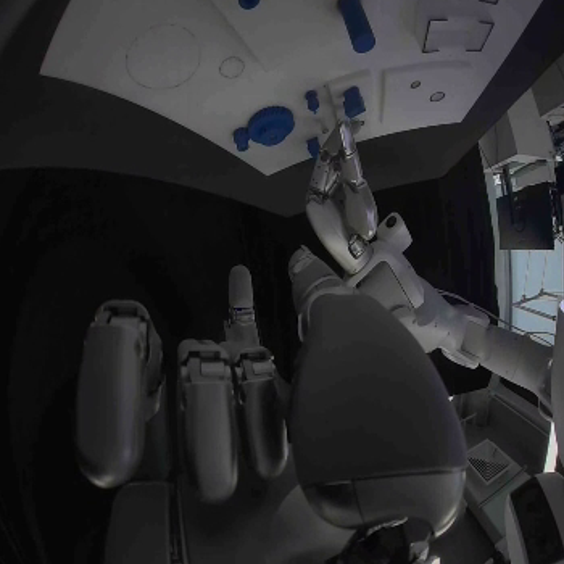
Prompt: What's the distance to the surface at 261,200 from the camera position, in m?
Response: approximately 0.598 meters

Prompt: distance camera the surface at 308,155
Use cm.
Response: approximately 38.4 centimeters

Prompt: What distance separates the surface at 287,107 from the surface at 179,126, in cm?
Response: approximately 13.2 centimeters

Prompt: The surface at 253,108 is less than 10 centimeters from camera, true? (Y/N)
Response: N

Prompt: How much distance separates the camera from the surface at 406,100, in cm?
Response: approximately 23.2 centimeters

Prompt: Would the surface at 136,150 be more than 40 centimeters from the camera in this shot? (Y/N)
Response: N

